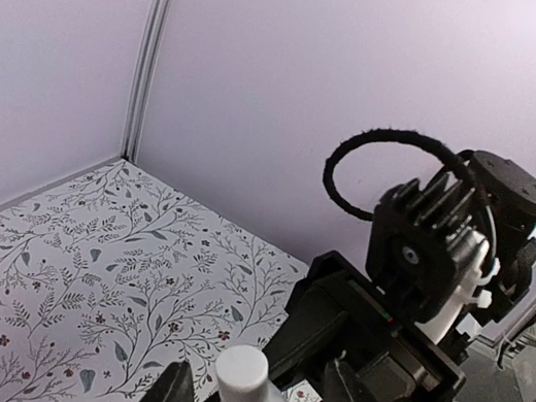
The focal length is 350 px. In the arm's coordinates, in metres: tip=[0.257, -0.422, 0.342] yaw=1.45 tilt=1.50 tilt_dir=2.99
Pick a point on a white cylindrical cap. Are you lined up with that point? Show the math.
White cylindrical cap: at (241, 365)
Where the gripper would land, going straight down: (252, 387)
Gap right in the picture ~ -0.005 m
Gap up in the picture ~ 0.005 m
Picture right, in the arm's axes = (cos(yaw), sin(yaw)) = (cos(1.45), sin(1.45)) = (0.121, 0.993)
Picture up, in the arm's axes = (-sin(yaw), cos(yaw)) = (-0.993, 0.121)
Move = gap right * picture right + gap up * picture up = -0.005 * (0.121, 0.993) + 0.005 * (-0.993, 0.121) = (-0.006, -0.004) m
Target = tip + move = (0.257, -0.422) + (-0.006, -0.004) = (0.251, -0.426) m
Length of the move = sqrt((-0.006)**2 + (-0.004)**2) = 0.007 m
Lined up (within 0.02 m)? 0.007 < 0.02, so yes
